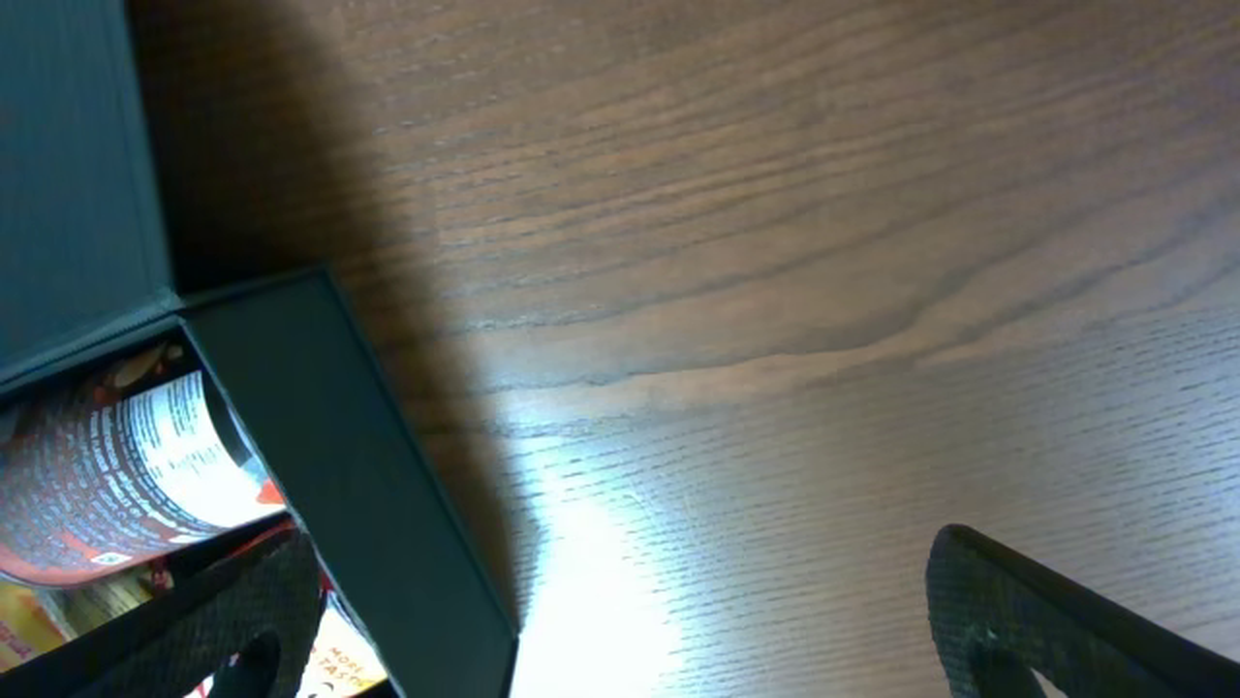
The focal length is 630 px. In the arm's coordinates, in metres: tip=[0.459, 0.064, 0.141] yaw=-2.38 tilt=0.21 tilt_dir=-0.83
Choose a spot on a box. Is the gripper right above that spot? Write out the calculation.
Box: at (92, 299)
Where the gripper would land: (614, 350)
Error right in the picture ≈ -0.135 m
Error up in the picture ≈ 0.031 m
Picture right, in the arm's axes = (cos(yaw), sin(yaw)) = (cos(-2.38), sin(-2.38)) = (-0.724, -0.690)
Picture up, in the arm's axes = (-sin(yaw), cos(yaw)) = (0.690, -0.724)
Move = error right * picture right + error up * picture up = -0.135 * (-0.724, -0.690) + 0.031 * (0.690, -0.724) = (0.119, 0.071) m
New position = tip + move = (0.459, 0.064) + (0.119, 0.071) = (0.578, 0.135) m
Length of the move = sqrt(0.119^2 + 0.071^2) = 0.139 m
Lined up (within 0.02 m)? 0.139 >= 0.02, so no
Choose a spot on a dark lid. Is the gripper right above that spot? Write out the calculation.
Dark lid: at (84, 251)
Where the gripper would land: (614, 350)
Error right in the picture ≈ -0.140 m
Error up in the picture ≈ 0.043 m
Picture right, in the arm's axes = (cos(yaw), sin(yaw)) = (cos(-2.38), sin(-2.38)) = (-0.724, -0.690)
Picture up, in the arm's axes = (-sin(yaw), cos(yaw)) = (0.690, -0.724)
Move = error right * picture right + error up * picture up = -0.140 * (-0.724, -0.690) + 0.043 * (0.690, -0.724) = (0.131, 0.065) m
New position = tip + move = (0.459, 0.064) + (0.131, 0.065) = (0.590, 0.129) m
Length of the move = sqrt(0.131^2 + 0.065^2) = 0.146 m
Lined up (within 0.02 m)? 0.146 >= 0.02, so no
